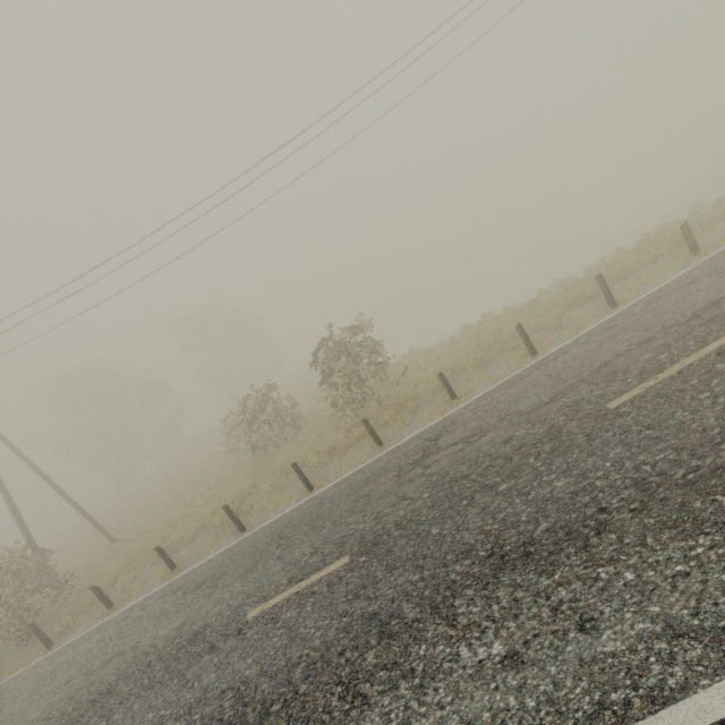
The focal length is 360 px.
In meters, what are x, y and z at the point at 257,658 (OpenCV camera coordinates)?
(-1.62, 4.57, 5.59)

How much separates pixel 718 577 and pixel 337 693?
166 inches

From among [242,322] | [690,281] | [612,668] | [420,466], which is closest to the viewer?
[612,668]

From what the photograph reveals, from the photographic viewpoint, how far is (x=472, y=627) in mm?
4137

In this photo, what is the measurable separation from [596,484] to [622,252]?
11726 millimetres

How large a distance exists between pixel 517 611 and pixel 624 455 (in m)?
2.60

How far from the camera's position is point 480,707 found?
3.44 meters

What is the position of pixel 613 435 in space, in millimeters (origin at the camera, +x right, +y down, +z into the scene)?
(3775, 1099, 5453)

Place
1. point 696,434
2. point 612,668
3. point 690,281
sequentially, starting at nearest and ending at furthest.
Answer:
1. point 612,668
2. point 696,434
3. point 690,281

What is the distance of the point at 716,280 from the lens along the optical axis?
7.80 m

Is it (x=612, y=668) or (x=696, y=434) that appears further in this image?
(x=696, y=434)

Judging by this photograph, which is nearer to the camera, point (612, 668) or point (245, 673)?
point (612, 668)

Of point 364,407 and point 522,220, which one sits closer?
point 364,407

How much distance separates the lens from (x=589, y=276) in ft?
43.9

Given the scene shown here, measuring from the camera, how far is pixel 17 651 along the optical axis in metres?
13.4

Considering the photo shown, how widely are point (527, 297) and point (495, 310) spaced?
1.78 metres

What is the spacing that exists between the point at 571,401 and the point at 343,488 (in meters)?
5.65

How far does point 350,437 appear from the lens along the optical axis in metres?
13.4

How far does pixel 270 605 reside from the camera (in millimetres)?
6578
